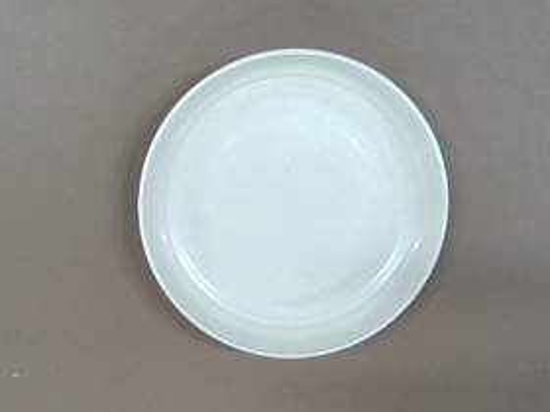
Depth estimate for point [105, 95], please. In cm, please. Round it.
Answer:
About 50cm.
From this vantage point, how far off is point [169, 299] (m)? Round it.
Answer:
About 0.49m.
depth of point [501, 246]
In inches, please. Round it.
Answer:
About 21in.
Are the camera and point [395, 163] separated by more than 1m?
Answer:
No.
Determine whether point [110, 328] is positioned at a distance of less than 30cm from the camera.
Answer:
No.
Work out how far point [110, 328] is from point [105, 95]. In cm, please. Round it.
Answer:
About 16cm.
